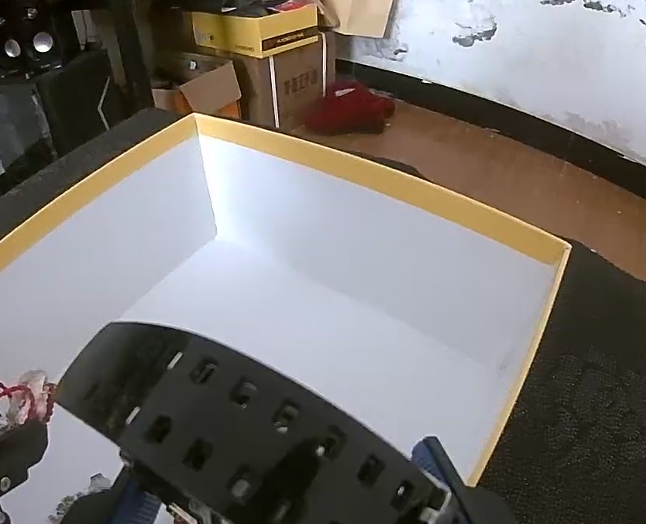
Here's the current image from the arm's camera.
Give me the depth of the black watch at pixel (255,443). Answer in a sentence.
The black watch at pixel (255,443) lies at roughly 6.0 centimetres from the camera.
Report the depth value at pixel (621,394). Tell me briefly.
Pixel (621,394) sits 26.6 centimetres from the camera.
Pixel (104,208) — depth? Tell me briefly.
The camera sees pixel (104,208) at a depth of 26.1 centimetres.
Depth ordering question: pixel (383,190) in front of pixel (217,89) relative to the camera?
yes
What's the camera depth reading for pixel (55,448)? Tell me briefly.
By my estimate, pixel (55,448) is 23.1 centimetres from the camera.
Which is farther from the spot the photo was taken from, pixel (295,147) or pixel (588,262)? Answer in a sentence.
Comparing pixel (588,262) and pixel (295,147), the more distant object is pixel (588,262).
